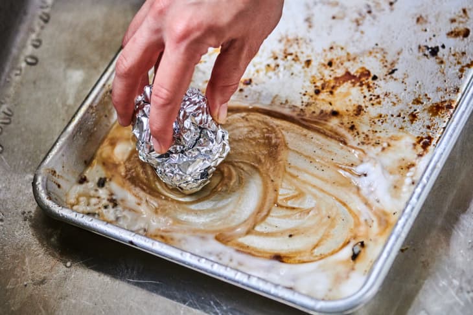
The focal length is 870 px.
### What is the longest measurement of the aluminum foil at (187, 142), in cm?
Estimated 7.8 centimetres.

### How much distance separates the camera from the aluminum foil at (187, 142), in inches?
Its depth is about 23.3 inches.

